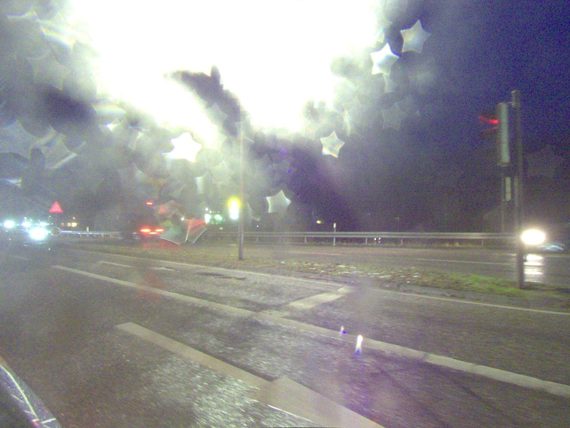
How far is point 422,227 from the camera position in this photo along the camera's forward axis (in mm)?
22538

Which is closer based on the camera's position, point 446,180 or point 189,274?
point 189,274

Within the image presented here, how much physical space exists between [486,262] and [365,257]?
156 inches

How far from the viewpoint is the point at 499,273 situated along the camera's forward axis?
860 centimetres

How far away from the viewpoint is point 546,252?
44.0 feet

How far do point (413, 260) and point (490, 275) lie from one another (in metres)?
4.46

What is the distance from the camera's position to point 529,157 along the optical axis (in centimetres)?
640

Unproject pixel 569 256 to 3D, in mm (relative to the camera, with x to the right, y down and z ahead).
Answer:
(9723, 1401, 11687)

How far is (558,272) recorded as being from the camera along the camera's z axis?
336 inches

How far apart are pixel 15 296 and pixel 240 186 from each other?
647cm

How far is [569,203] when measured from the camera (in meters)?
21.7

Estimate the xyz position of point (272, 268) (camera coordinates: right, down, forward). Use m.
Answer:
(-0.34, 1.46, 9.88)

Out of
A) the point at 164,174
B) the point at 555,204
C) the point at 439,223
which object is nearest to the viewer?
the point at 555,204

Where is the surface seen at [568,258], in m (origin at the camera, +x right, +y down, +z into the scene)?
(9.17, 1.41, 11.07)

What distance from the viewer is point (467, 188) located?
6140 centimetres

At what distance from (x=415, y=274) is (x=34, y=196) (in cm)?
2692

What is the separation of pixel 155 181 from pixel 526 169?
30367 mm

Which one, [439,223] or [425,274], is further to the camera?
[439,223]

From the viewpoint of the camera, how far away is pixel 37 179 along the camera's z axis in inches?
1003

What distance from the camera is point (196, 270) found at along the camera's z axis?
34.5 ft

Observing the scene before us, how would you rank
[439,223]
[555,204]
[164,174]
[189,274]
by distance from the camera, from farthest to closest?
[164,174]
[439,223]
[555,204]
[189,274]

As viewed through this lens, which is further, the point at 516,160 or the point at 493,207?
the point at 493,207

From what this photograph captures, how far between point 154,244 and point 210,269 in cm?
1773
